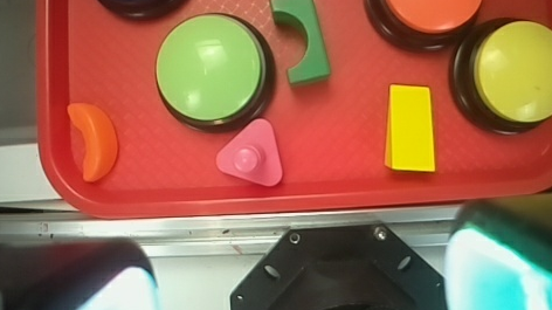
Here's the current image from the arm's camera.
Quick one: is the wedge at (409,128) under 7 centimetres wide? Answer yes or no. Yes.
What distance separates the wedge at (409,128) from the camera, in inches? Roughly 10.7 inches.
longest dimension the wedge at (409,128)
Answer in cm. I make the wedge at (409,128) about 6.2 centimetres.
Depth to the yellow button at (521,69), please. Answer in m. Its depth is about 0.255 metres.
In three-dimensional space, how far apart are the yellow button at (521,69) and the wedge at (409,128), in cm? Approximately 8.4 centimetres.
